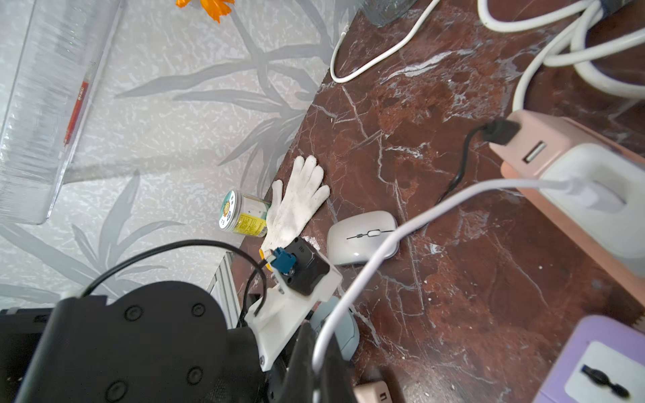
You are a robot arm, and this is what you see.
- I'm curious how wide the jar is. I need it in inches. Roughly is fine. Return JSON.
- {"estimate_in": 4}
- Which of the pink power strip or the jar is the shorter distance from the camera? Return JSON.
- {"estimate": "pink power strip"}
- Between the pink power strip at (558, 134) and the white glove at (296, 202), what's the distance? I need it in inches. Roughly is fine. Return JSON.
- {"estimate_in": 14}
